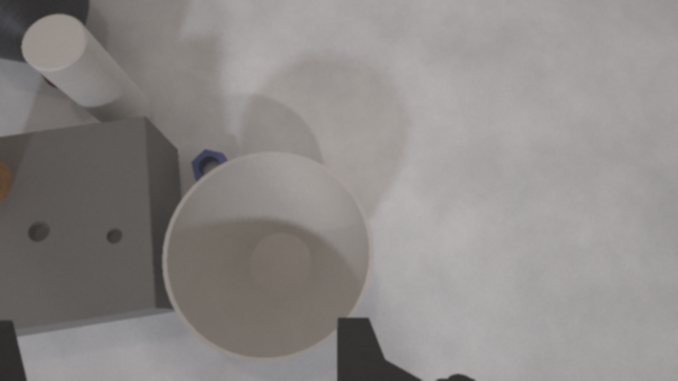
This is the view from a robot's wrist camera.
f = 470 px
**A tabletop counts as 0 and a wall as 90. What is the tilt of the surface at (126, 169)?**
0°

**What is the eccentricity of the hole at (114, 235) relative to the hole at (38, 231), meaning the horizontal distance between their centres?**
0.036 m

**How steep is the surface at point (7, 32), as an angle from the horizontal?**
51°

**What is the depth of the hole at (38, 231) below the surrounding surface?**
0.005 m

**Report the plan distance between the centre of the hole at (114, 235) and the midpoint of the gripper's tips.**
0.084 m

